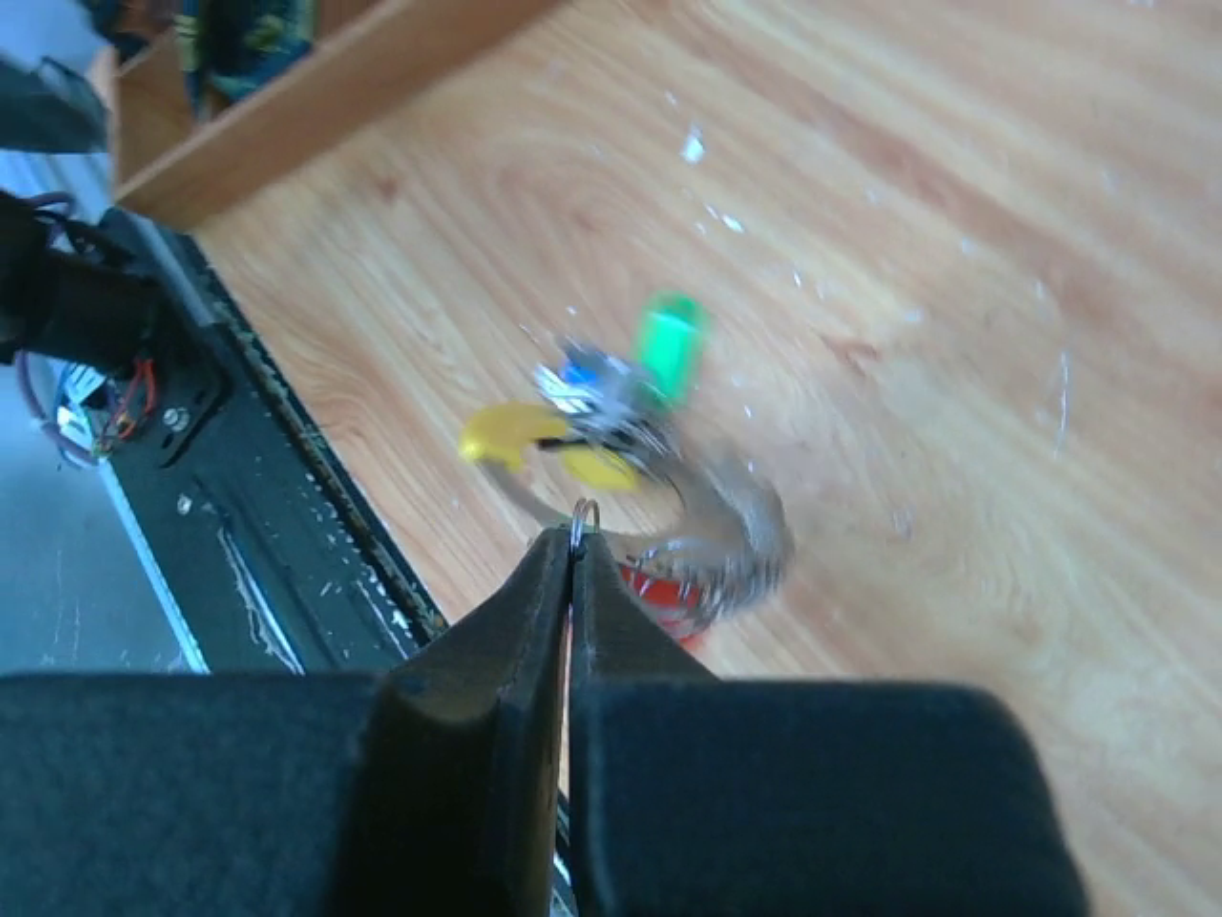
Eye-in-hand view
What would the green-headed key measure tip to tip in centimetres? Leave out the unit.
4.4

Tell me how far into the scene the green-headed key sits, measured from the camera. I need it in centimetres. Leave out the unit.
30.5

